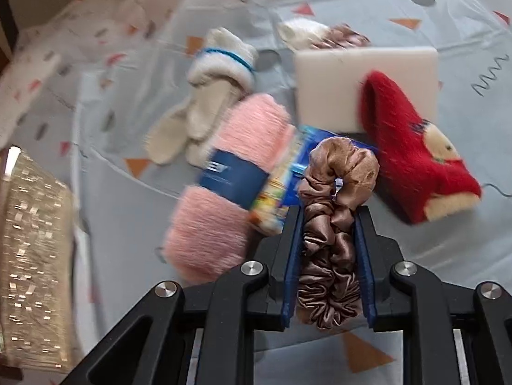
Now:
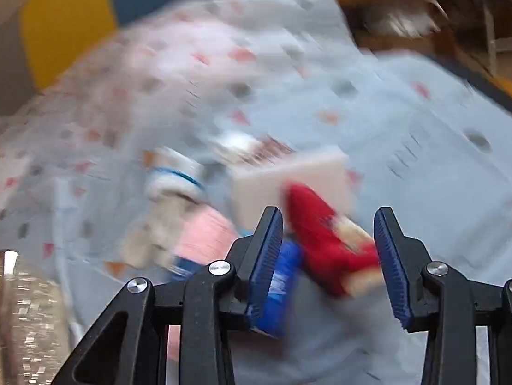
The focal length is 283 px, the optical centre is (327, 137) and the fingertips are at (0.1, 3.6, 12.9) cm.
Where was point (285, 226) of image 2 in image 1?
[359, 127]
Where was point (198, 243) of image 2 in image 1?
[243, 134]
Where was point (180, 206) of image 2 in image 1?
[226, 91]
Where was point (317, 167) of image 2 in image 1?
[406, 59]
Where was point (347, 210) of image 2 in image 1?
[433, 118]
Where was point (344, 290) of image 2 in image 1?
[424, 213]
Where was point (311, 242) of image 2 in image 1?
[394, 144]
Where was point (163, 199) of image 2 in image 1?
[206, 82]
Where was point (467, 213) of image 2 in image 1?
out of view
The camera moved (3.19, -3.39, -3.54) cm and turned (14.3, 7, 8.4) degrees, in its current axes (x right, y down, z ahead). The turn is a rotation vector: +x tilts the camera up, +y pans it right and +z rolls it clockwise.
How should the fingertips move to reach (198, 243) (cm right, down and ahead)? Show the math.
Same point in image 1: (243, 134)
Lens distortion: too large to triangulate
Depth: about 19.3 cm
Right of the camera: about -10.0 cm
Down from the camera: about 8.2 cm
From the fingertips = (right, down, depth) - fingertips = (-10.0, 8.2, 19.3) - (0.1, 3.6, 12.9) = (-10.1, 4.6, 6.4) cm
Would closing now pinch that exact spot? no
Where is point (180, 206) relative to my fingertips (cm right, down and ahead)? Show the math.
Same point in image 1: (226, 91)
Lens distortion: too large to triangulate
Depth: about 22.6 cm
Right of the camera: about -13.2 cm
Down from the camera: about 6.2 cm
From the fingertips = (right, down, depth) - fingertips = (-13.2, 6.2, 22.6) - (0.1, 3.6, 12.9) = (-13.3, 2.6, 9.7) cm
Would closing now pinch that exact spot? no
